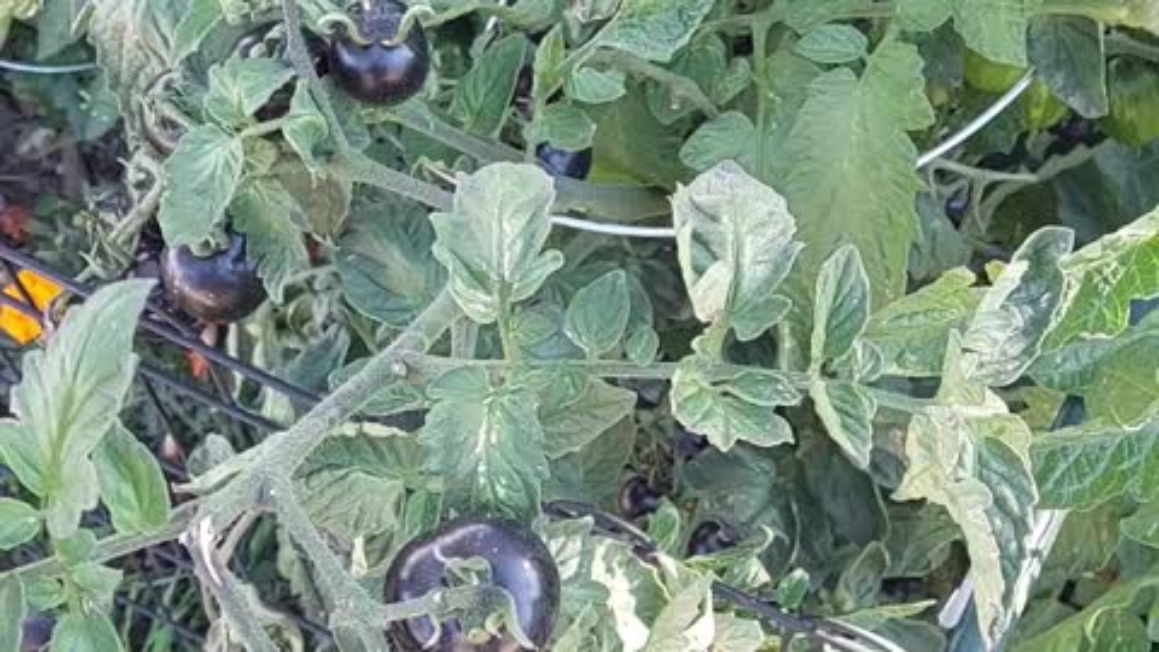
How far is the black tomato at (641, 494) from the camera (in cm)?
93.0
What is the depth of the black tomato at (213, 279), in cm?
72.0
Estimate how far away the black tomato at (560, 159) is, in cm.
74.8
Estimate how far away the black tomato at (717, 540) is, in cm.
85.3
